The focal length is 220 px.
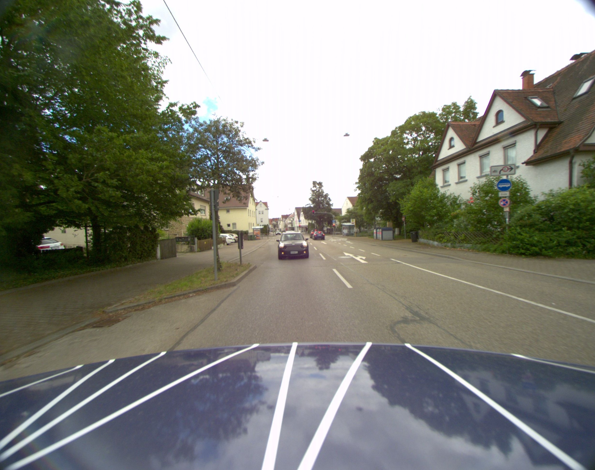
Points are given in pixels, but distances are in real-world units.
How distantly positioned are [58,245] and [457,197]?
96.2 feet

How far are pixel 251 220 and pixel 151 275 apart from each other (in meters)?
41.6

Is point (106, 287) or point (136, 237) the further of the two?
point (136, 237)

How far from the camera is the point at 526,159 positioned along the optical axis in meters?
12.3

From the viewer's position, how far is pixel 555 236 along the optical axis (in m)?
9.72

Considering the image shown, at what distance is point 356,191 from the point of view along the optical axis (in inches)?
1398

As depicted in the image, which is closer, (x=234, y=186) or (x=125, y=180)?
(x=125, y=180)

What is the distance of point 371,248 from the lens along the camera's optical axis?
1958cm

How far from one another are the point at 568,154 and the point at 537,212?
3.21 metres

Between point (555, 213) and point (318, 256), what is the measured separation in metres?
10.9

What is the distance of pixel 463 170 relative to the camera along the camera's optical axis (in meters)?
17.2

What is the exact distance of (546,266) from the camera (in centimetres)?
866

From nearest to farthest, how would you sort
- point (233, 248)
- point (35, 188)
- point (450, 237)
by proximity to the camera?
point (35, 188), point (450, 237), point (233, 248)

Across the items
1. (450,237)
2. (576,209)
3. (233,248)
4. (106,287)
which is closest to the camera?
(106,287)

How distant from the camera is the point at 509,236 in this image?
10.2 meters

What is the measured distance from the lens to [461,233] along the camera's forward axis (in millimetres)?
14046

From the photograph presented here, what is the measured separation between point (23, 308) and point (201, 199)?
2932cm

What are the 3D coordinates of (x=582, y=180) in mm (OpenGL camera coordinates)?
(12998, 2512, -10122)

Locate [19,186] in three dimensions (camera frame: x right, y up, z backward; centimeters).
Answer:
(-691, 121, -535)

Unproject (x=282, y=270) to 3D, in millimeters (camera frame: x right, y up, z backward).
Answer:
(-663, -1558, -9589)

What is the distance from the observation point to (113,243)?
9.17 m

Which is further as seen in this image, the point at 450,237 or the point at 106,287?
the point at 450,237

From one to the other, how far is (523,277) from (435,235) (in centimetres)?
904
